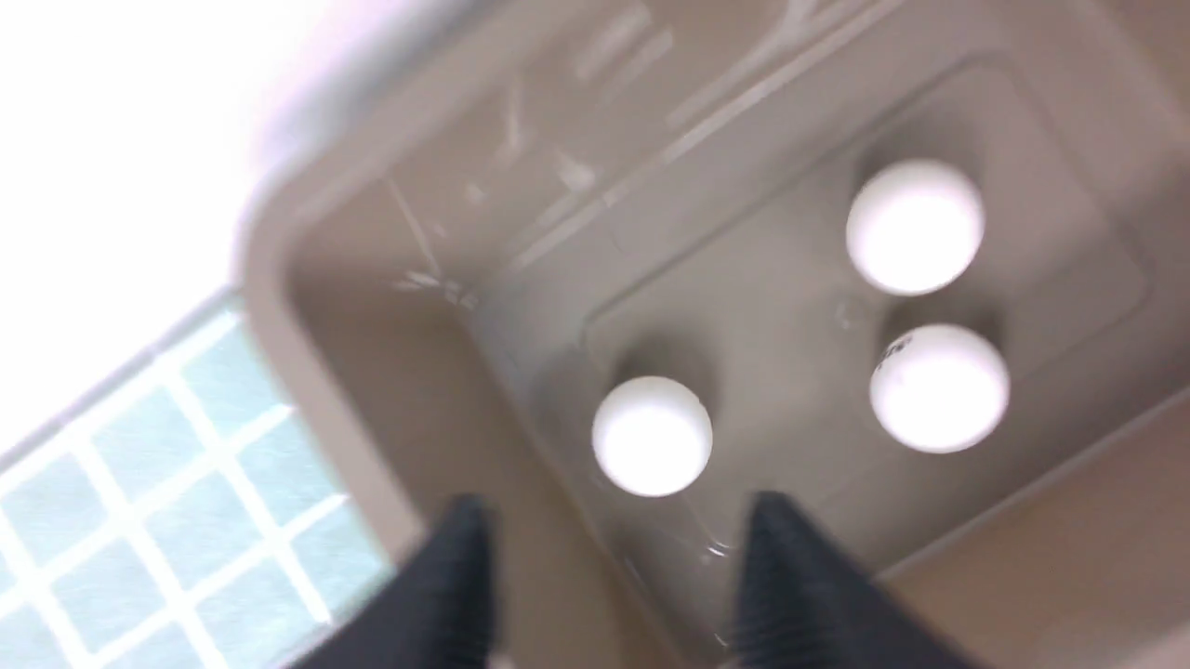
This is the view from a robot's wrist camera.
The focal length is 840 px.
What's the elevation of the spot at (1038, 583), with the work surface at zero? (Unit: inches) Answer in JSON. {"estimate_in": 1.7}
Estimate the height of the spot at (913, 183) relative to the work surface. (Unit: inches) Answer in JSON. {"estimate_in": 1.2}
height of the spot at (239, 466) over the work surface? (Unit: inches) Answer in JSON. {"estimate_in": 0.0}
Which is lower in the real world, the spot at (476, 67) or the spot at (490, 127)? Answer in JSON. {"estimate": "spot at (490, 127)"}
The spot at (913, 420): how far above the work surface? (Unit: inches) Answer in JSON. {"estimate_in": 0.9}
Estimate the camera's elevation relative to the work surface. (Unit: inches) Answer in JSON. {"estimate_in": 11.4}
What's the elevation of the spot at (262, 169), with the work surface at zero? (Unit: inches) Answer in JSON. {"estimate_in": 1.1}
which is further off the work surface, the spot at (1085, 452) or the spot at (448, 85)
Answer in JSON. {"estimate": "spot at (448, 85)"}
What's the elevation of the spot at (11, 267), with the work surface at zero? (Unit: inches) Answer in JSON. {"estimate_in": 2.8}
